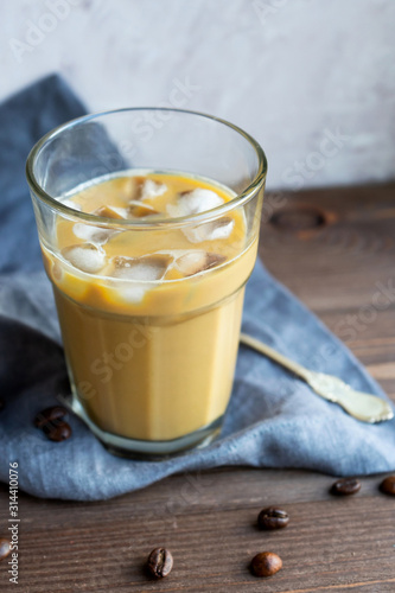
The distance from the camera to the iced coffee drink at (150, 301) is 36 centimeters.
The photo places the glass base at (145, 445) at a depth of 41 centimeters.
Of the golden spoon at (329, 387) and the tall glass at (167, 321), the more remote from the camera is the golden spoon.
